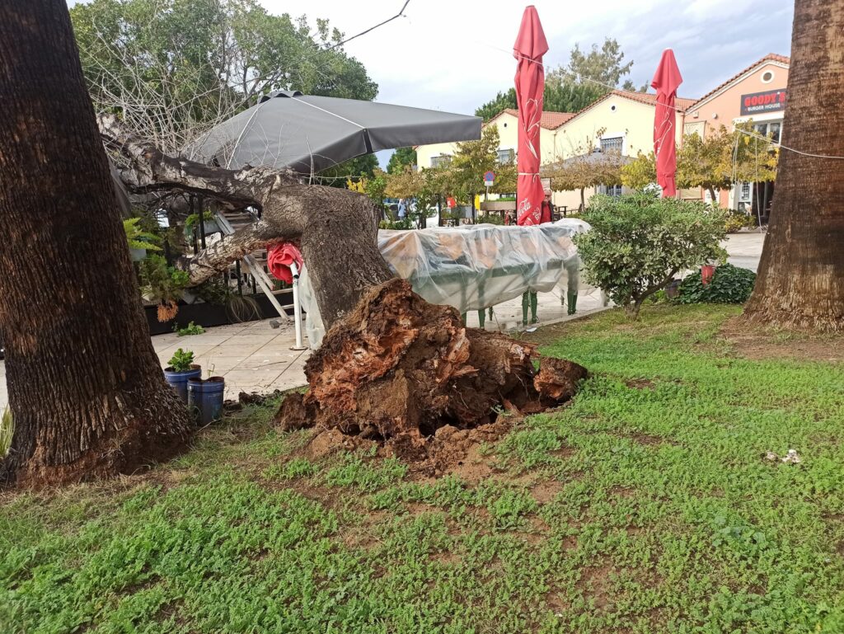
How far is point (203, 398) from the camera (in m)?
4.21
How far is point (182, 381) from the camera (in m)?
4.27
